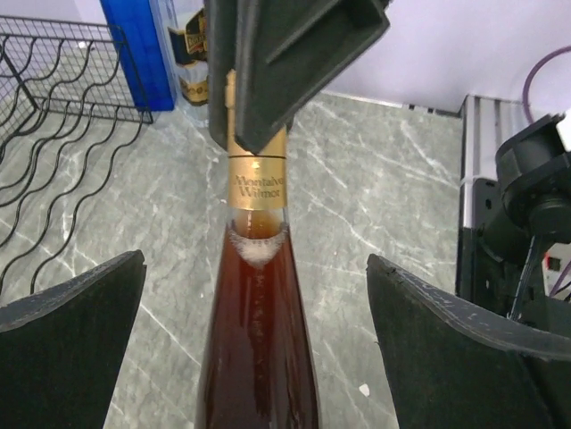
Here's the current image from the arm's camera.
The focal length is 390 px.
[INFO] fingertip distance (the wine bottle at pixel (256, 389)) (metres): 0.068
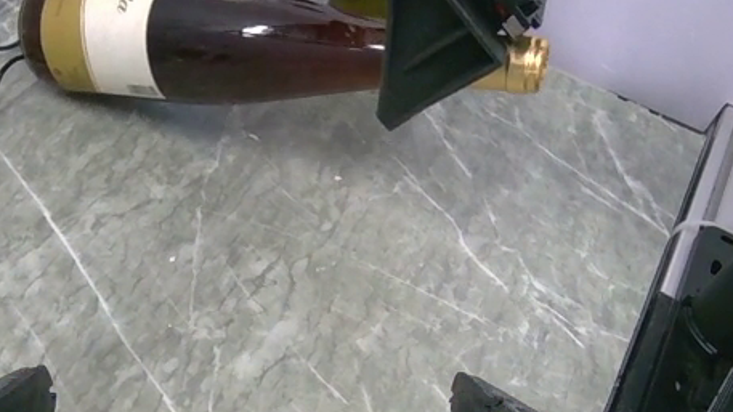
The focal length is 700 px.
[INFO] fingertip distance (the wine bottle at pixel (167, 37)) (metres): 0.312
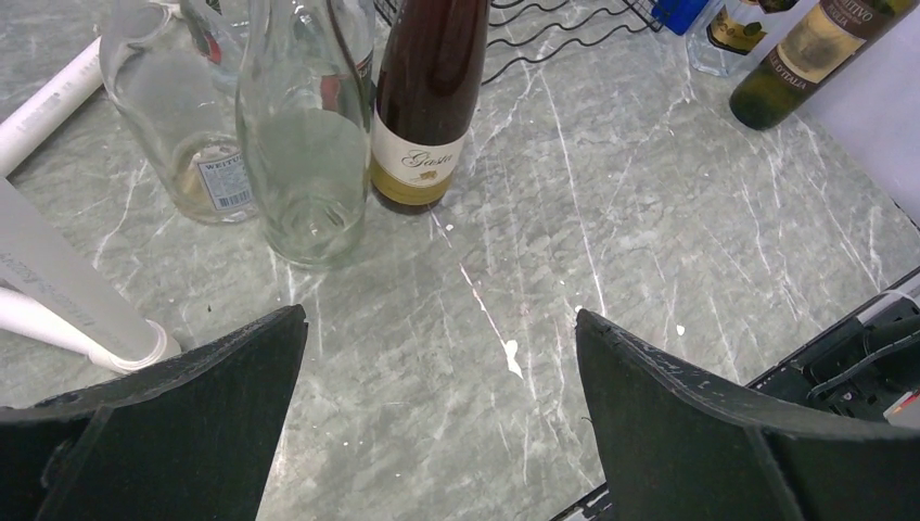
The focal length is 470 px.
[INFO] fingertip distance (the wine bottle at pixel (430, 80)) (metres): 0.210
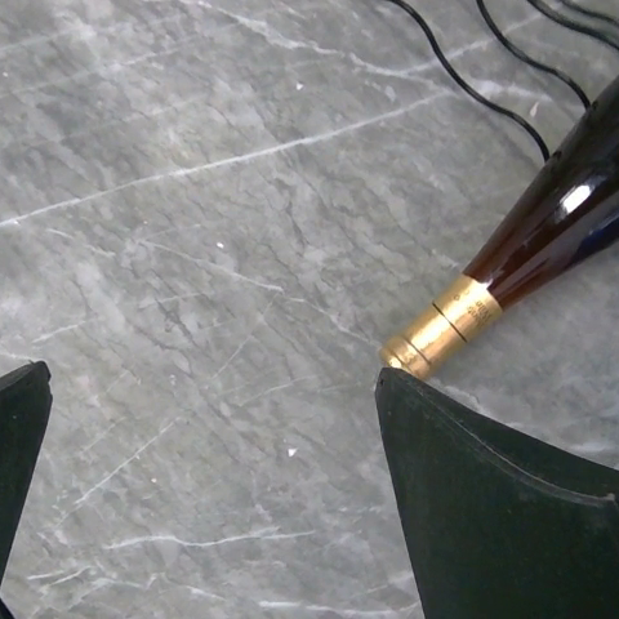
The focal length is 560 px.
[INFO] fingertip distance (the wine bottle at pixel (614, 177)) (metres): 0.244
